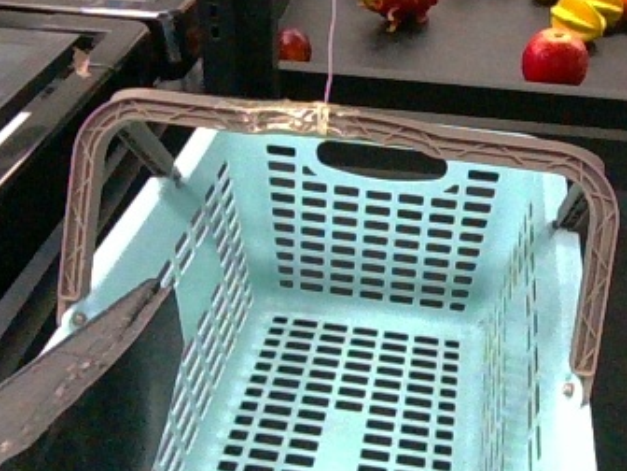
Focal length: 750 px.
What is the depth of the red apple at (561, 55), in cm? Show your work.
Physical span ~ 9.4 cm
Endpoints: (523, 53), (589, 58)
Span in the image = sqrt((589 - 523)**2 + (58 - 53)**2) = 66 px
Depth = focal length * physical span / span in the image = 750 * 9.4 / 66 = 106.8 cm
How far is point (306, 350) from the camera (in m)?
0.655
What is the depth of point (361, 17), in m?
1.297
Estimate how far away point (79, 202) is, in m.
0.391
